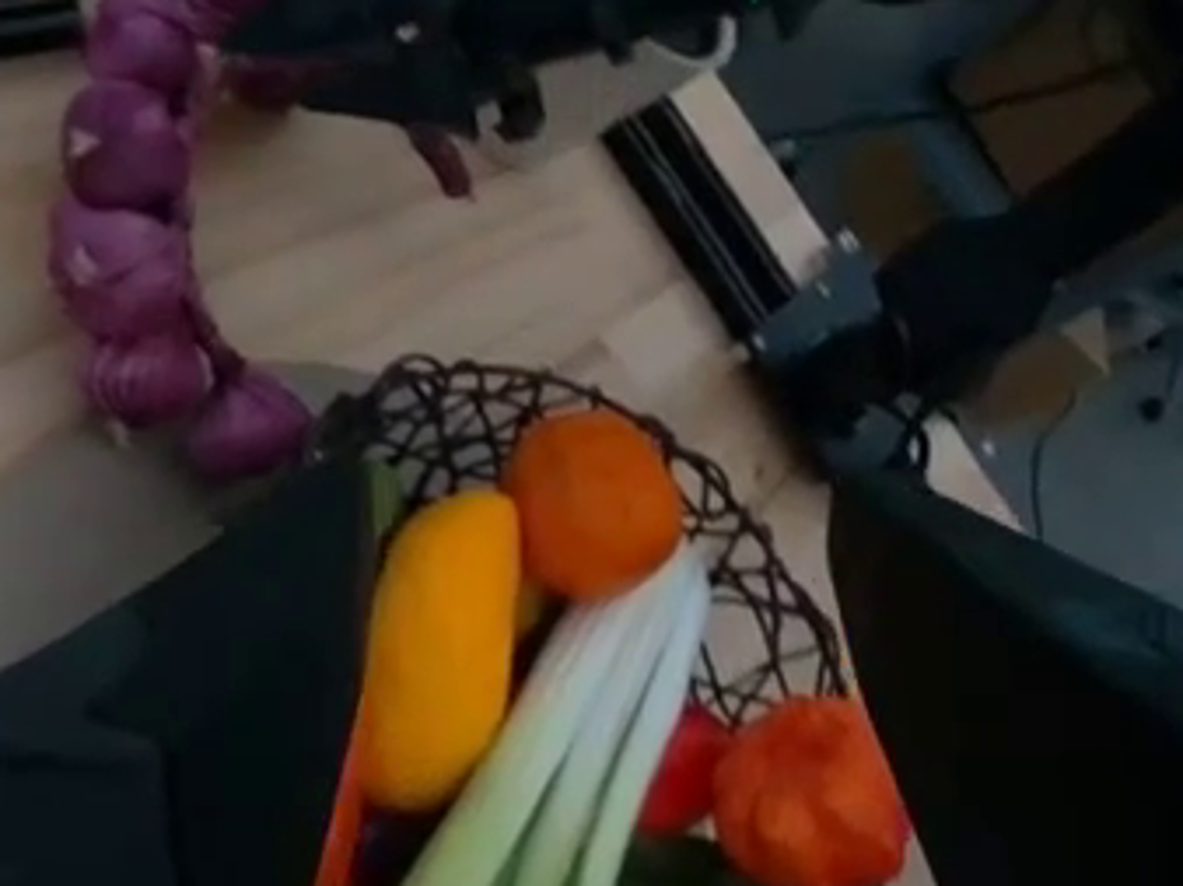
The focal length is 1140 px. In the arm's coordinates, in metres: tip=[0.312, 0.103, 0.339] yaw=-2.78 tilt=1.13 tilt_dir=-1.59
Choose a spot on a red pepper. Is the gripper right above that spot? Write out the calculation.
Red pepper: at (680, 800)
Where the gripper would land: left of the picture
Gap right in the picture ≈ 0.272 m
Gap up in the picture ≈ 0.069 m
Picture right, in the arm's axes = (cos(yaw), sin(yaw)) = (cos(-2.78), sin(-2.78)) = (-0.935, -0.354)
Picture up, in the arm's axes = (-sin(yaw), cos(yaw)) = (0.354, -0.935)
Move = gap right × picture right + gap up × picture up = 0.272 × (-0.935, -0.354) + 0.069 × (0.354, -0.935) = (-0.230, -0.161) m
New position = tip + move = (0.312, 0.103) + (-0.230, -0.161) = (0.082, -0.058) m
Distance to move = √((-0.230)² + (-0.161)²) = 0.281 m
Lined up (within 0.02 m)? 0.281 ≥ 0.02, so no
